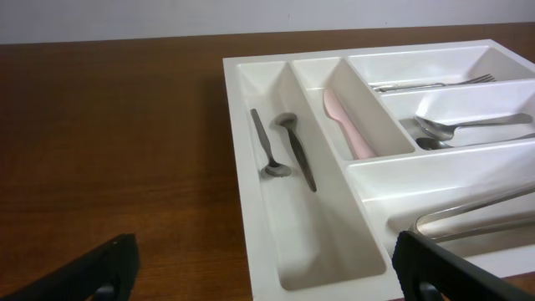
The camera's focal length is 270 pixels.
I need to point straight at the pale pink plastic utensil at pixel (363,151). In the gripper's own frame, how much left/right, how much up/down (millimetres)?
Right: 113 millimetres, then down: 70 millimetres

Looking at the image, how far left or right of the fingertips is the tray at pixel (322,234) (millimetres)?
Right: 50 millimetres

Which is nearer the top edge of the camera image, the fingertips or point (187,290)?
The fingertips

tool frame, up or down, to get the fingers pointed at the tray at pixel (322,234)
Down

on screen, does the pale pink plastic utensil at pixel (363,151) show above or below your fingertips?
Above

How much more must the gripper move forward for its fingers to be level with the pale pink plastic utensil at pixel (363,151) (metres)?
0.218 metres

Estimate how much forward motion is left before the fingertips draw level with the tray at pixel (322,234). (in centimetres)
11.9 centimetres

